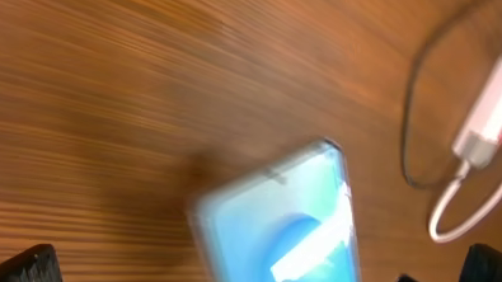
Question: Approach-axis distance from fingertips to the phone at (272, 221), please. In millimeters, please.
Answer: 61 millimeters

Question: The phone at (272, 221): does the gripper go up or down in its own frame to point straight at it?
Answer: down

